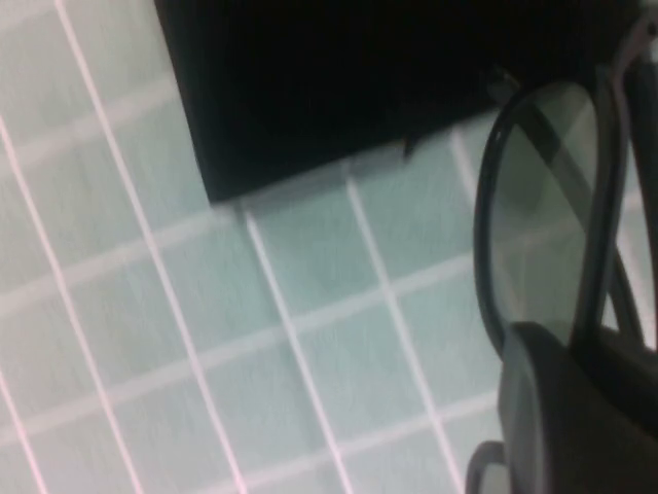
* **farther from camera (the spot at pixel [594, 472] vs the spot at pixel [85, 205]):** The spot at pixel [85, 205].
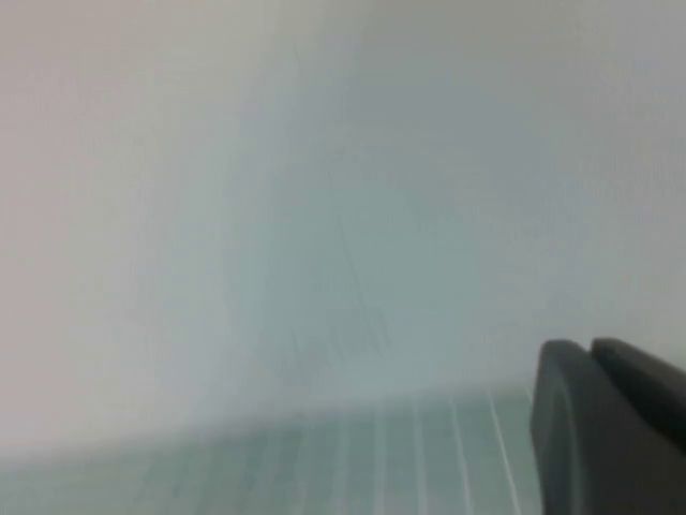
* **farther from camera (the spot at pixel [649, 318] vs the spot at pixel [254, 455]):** The spot at pixel [254, 455].
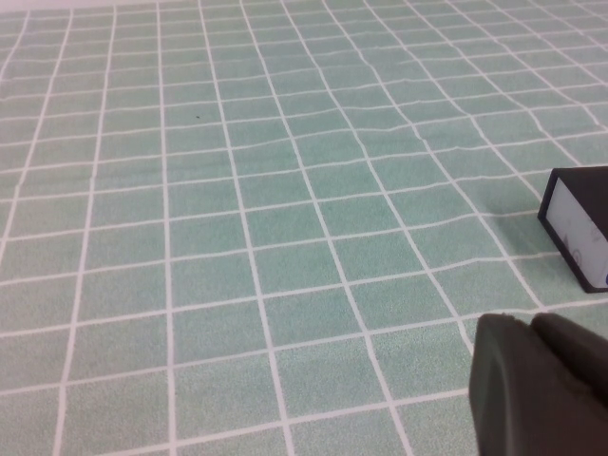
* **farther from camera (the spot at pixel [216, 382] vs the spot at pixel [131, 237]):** The spot at pixel [131, 237].
